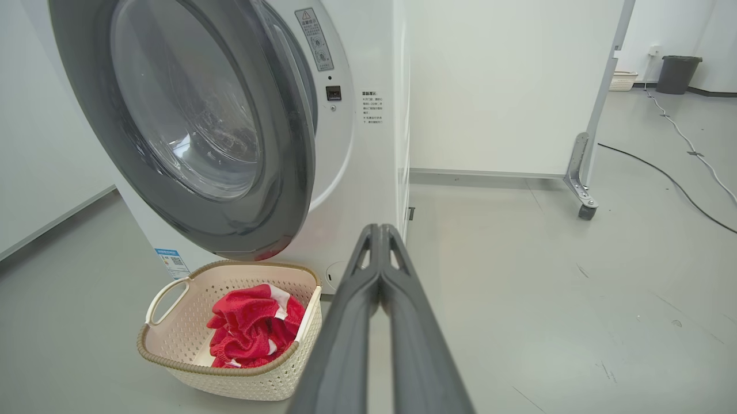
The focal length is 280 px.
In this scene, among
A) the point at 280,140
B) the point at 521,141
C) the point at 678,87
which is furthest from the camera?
the point at 678,87

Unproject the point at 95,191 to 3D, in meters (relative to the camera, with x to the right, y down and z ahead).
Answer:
(-1.056, -0.052, 1.067)

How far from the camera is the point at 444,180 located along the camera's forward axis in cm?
113.7

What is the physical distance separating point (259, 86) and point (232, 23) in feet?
0.184

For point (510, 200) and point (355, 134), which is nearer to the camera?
point (355, 134)

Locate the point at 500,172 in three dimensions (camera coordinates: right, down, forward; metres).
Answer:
(0.476, -0.116, 1.017)

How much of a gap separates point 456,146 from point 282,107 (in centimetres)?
83.6

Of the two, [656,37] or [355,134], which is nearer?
[355,134]

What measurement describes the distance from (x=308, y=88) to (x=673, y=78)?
3231 millimetres

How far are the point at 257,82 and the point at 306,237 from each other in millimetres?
331

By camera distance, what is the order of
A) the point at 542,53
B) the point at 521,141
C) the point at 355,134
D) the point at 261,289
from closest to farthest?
the point at 355,134 → the point at 261,289 → the point at 542,53 → the point at 521,141

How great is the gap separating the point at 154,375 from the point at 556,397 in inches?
28.70

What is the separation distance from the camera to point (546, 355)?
1.715ft

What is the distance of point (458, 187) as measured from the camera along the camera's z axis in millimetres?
1081

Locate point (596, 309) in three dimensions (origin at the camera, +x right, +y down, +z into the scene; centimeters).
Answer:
(49.8, 22.6, 60.1)

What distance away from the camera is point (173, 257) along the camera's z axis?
0.648m

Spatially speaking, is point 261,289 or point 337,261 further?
point 337,261

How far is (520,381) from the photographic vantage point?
487 millimetres

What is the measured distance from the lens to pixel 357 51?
1.170 ft

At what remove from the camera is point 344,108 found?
0.415 meters

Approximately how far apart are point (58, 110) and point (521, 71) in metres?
1.512

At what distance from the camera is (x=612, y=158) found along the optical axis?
1231 millimetres

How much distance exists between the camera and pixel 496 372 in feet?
1.652
